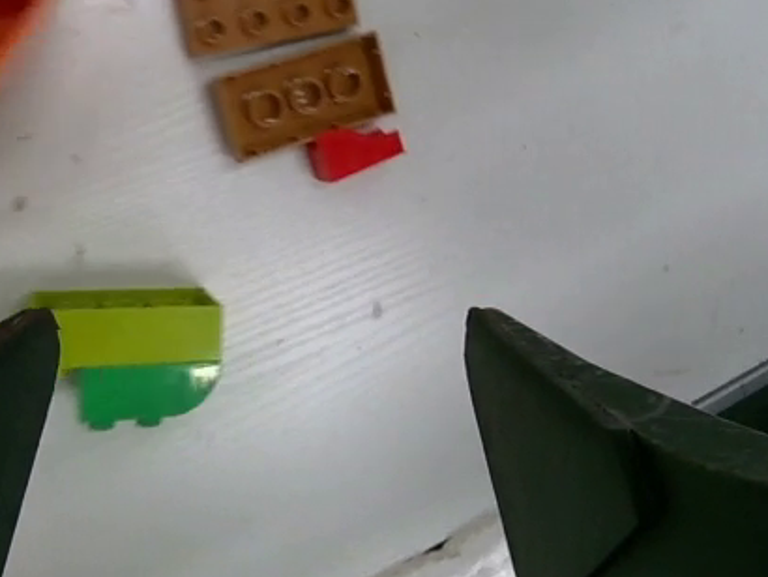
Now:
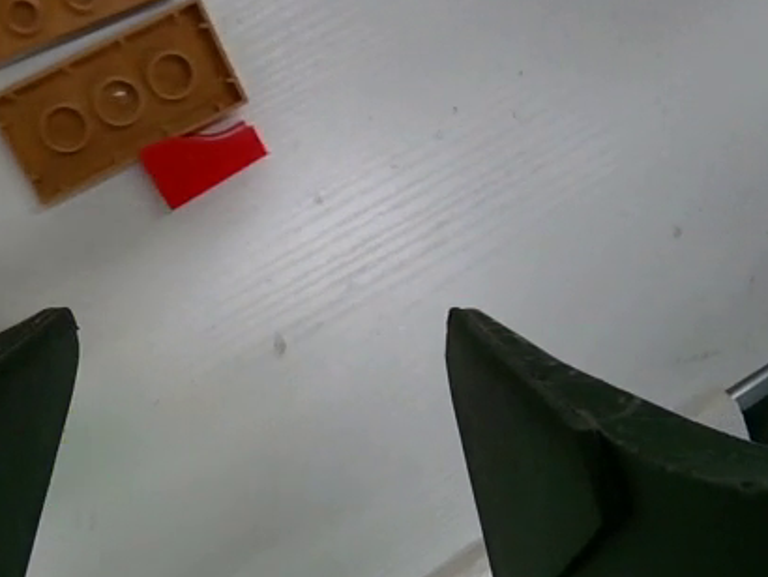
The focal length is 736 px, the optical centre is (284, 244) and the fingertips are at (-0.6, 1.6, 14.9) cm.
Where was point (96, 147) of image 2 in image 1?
[285, 126]
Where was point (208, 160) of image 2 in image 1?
[359, 151]
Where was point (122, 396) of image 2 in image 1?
[254, 332]
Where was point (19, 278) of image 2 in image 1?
[203, 219]
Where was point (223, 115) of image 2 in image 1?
[377, 119]
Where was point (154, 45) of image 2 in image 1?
[339, 60]
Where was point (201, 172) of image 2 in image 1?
[353, 159]
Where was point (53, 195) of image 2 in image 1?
[248, 157]
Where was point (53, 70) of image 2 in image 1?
[268, 64]
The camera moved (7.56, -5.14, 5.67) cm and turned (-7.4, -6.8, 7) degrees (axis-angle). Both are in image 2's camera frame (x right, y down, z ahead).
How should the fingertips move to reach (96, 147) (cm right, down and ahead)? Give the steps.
In image 1: (285, 126)
Lens distortion: small
Corrected for the turn = (285, 126) rotated by (7.4, 6.8, -7) degrees = (353, 20)
Parallax in x = 353 - 96 = 257 px
Pixels from centre = 353 - 284 = 69 px
Depth = (focal length · move right - pixels from centre · move ahead) / parallax = (736 · 7.56 - 69 · 5.67) / 257 = (5564.16 - 391.23) / 257 = 5172.93 / 257 = 20.1 cm
Right of the camera = (x - centre x) · depth / focal length = (96 - 284) · 20.1 / 736 = -5.1 cm
Down from the camera = (y - centre y) · depth / focal length = (147 - 244) · 20.1 / 736 = -2.6 cm
From the fingertips = (right, down, depth) - fingertips = (-5.1, -2.6, 20.1) - (-0.6, 1.6, 14.9) = (-4.5, -4.2, 5.2) cm
Between the fingers? no
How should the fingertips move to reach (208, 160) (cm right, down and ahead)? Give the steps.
In image 1: (359, 151)
Lens distortion: small
Corrected for the turn = (359, 151) rotated by (7.4, 6.8, -7) degrees = (433, 35)
Parallax in x = 433 - 208 = 225 px
Pixels from centre = 433 - 284 = 149 px
Depth = (focal length · move right - pixels from centre · move ahead) / parallax = (736 · 7.56 - 149 · 5.67) / 225 = (5564.16 - 844.83) / 225 = 4719.33 / 225 = 21.0 cm
Right of the camera = (x - centre x) · depth / focal length = (208 - 284) · 21.0 / 736 = -2.2 cm
Down from the camera = (y - centre y) · depth / focal length = (160 - 244) · 21.0 / 736 = -2.4 cm
From the fingertips = (right, down, depth) - fingertips = (-2.2, -2.4, 21.0) - (-0.6, 1.6, 14.9) = (-1.6, -4.0, 6.1) cm
Between the fingers? no
